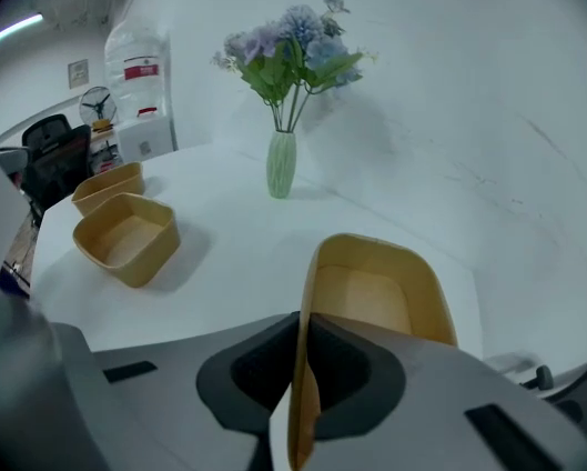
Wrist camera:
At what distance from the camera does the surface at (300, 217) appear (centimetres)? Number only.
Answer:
31.5
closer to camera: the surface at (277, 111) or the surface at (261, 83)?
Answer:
surface at (261, 83)
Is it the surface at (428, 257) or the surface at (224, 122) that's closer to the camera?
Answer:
surface at (428, 257)
